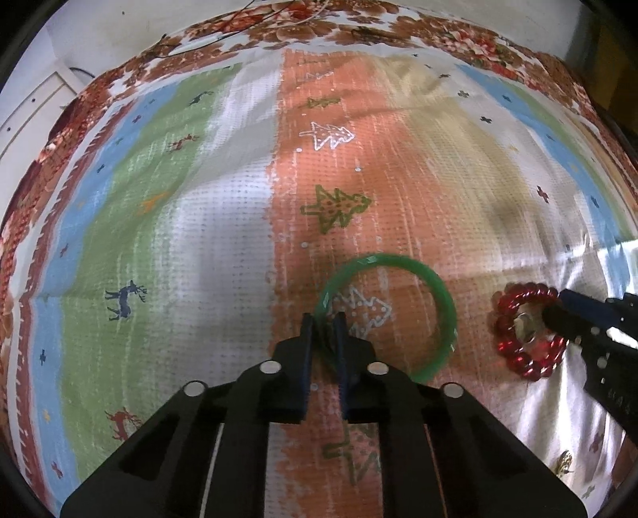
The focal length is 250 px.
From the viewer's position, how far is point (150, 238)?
0.136 meters

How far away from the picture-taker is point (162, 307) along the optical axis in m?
0.117

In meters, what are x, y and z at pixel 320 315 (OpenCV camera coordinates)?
(-0.001, 0.026, 0.119)

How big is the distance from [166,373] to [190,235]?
85mm

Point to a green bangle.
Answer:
(435, 279)

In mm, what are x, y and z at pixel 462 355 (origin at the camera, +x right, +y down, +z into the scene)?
(72, 48, 106)

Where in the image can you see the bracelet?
[514, 350]

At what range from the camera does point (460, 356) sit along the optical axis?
0.106 meters

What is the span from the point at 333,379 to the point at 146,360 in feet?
0.341

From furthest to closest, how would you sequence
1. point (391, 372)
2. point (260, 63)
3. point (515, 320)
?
1. point (260, 63)
2. point (515, 320)
3. point (391, 372)

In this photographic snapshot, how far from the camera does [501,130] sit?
0.190 meters

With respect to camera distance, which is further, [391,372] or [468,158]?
[468,158]

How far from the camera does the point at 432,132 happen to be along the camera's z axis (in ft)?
0.599

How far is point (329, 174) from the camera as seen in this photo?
15.8cm

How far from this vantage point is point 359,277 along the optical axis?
0.128 metres

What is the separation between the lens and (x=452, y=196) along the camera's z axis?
0.148m

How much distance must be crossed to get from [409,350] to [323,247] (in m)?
0.071

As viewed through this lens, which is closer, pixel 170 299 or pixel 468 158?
pixel 170 299

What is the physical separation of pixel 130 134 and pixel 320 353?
35.0 centimetres
